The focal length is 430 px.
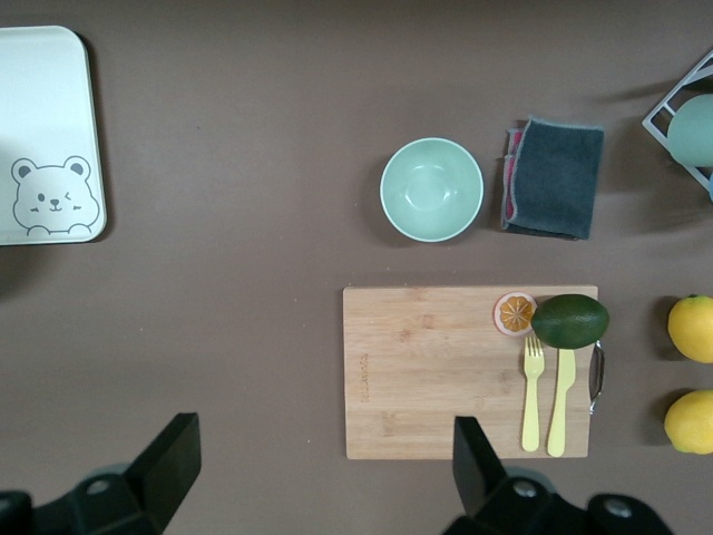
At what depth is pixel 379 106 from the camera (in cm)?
54.7

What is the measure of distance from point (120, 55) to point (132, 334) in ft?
1.209

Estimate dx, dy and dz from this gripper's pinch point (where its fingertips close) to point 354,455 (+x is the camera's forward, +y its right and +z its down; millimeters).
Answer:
(430, 5, 197)

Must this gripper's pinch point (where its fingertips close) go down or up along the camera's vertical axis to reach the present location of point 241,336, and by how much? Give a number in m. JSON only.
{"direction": "down", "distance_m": 0.031}

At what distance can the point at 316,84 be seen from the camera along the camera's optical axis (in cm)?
54.6

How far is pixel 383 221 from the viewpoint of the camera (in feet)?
1.852

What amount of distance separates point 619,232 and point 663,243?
0.059 m

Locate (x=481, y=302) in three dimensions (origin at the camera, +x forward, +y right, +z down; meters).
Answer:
(0.559, 0.159, 0.043)

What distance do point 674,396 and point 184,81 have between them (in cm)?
77.5

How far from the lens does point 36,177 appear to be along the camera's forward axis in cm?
56.5

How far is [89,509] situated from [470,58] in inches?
22.83

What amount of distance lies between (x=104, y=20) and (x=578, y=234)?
2.163 ft

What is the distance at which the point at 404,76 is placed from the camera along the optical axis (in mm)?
542

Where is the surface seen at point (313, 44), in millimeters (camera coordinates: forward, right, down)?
(541, -58, -284)

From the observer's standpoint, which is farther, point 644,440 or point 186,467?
point 644,440

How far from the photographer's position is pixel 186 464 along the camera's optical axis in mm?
139

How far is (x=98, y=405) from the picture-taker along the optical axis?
0.604m

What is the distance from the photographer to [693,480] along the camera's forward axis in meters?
0.595

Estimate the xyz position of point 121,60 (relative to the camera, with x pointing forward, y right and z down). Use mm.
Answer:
(550, -306, -269)

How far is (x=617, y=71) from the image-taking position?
53.4cm

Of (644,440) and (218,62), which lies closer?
(218,62)

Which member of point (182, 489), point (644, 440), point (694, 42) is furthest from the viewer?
point (644, 440)

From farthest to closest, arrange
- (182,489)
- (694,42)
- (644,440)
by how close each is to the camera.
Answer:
(644,440) > (694,42) > (182,489)

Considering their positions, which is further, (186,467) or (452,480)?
(452,480)

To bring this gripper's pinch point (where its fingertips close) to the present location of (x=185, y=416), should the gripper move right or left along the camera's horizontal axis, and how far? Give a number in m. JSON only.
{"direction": "left", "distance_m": 0.047}

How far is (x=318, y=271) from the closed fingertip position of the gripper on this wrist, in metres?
0.417

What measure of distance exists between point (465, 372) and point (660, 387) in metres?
0.270
